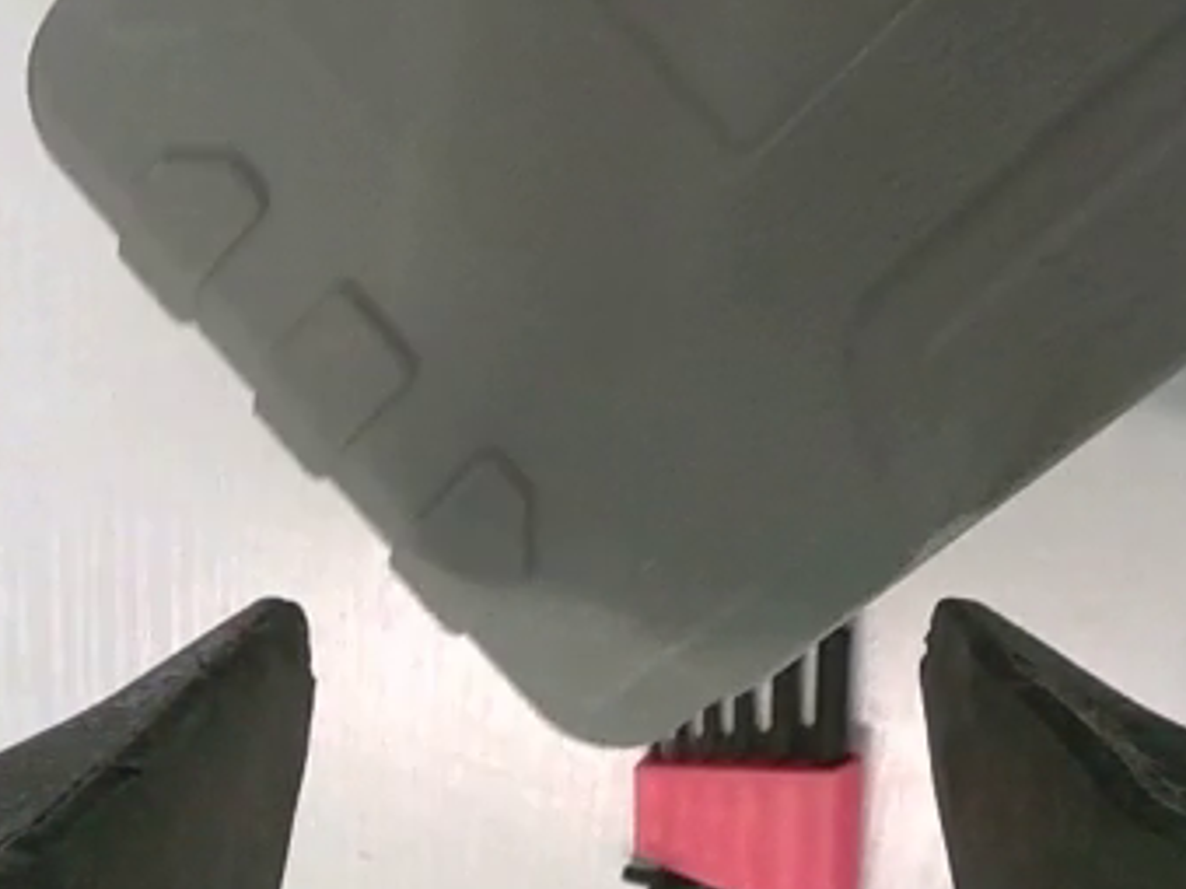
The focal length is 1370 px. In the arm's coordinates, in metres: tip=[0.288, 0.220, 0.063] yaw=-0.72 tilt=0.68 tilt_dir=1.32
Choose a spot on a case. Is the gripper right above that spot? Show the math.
Case: at (655, 229)
Spot straight below the gripper: (641, 595)
Gap right in the image ~ 0.001 m
Gap up in the image ~ 0.042 m
Image right, in the arm's axes = (cos(yaw), sin(yaw)) = (cos(-0.72), sin(-0.72)) = (0.752, -0.659)
Image up, in the arm's axes = (-sin(yaw), cos(yaw)) = (0.659, 0.752)
Move = gap right * image right + gap up * image up = 0.001 * (0.752, -0.659) + 0.042 * (0.659, 0.752) = (0.028, 0.031) m
New position = tip + move = (0.288, 0.220) + (0.028, 0.031) = (0.316, 0.251) m
Length of the move = sqrt(0.028**2 + 0.031**2) = 0.042 m
Lined up (within 0.02 m)? 0.042 >= 0.02, so no
